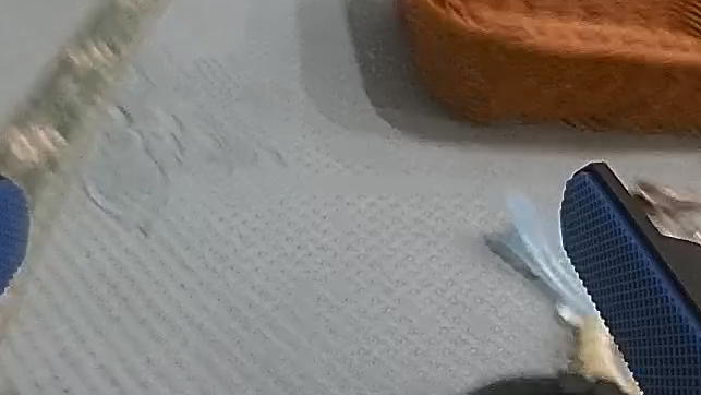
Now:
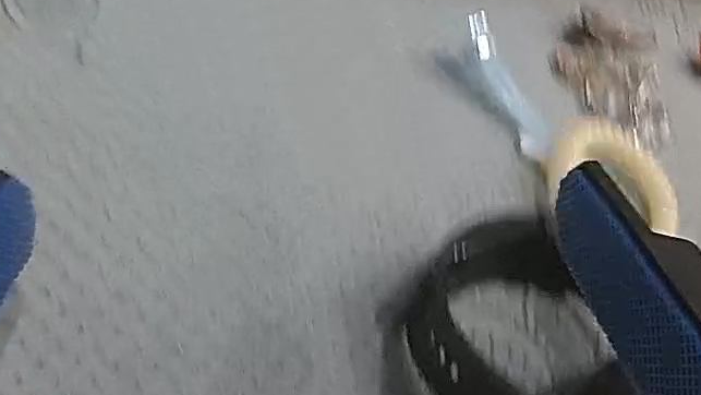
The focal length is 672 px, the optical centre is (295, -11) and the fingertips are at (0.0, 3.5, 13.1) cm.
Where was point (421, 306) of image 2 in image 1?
out of view
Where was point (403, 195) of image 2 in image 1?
[434, 360]
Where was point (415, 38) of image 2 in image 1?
[466, 219]
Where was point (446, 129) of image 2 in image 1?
[484, 299]
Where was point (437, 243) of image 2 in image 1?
out of view
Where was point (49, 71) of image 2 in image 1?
[118, 242]
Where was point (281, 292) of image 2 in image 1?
out of view
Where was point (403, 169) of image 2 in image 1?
[437, 337]
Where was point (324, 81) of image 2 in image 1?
[371, 259]
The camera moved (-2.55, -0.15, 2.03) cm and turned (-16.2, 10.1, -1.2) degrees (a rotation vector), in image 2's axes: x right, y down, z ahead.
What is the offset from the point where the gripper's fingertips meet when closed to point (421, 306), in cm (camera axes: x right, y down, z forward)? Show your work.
Same point in image 1: out of view, so can't triangulate
Estimated depth ~ 14.1 cm
Right of the camera ~ 2.9 cm
Down from the camera ~ 7.3 cm
Offset = (right, down, depth) - fingertips = (2.9, 7.3, 14.1) - (0.0, 3.5, 13.1) = (2.9, 3.8, 1.0) cm
Is that point where the fingertips would close? no
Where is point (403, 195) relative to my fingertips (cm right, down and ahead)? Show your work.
Same point in image 1: (434, 360)
Lens distortion: too large to triangulate
Estimated depth ~ 18.9 cm
Right of the camera ~ 3.2 cm
Down from the camera ~ 6.0 cm
Offset = (right, down, depth) - fingertips = (3.2, 6.0, 18.9) - (0.0, 3.5, 13.1) = (3.2, 2.5, 5.8) cm
Is that point where the fingertips would close? no
